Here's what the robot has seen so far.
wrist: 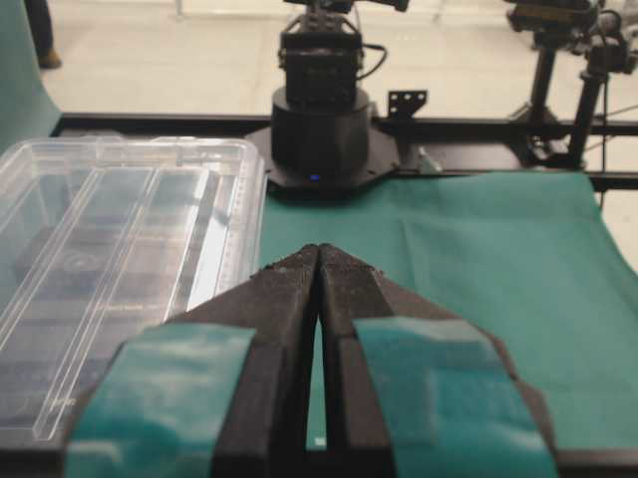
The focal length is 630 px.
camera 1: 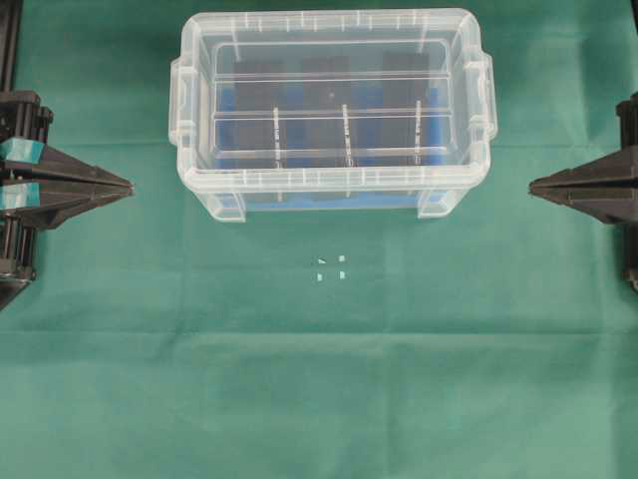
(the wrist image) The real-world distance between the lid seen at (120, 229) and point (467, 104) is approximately 256.1 centimetres.
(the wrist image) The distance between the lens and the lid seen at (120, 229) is 51.8 centimetres.
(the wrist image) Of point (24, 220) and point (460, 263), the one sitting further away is point (460, 263).
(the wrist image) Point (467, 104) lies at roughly 285.3 centimetres from the camera.
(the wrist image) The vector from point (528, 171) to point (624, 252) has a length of 16.9 centimetres.
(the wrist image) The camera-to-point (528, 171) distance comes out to 82.4 centimetres.
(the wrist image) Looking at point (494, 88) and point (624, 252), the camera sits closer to point (624, 252).
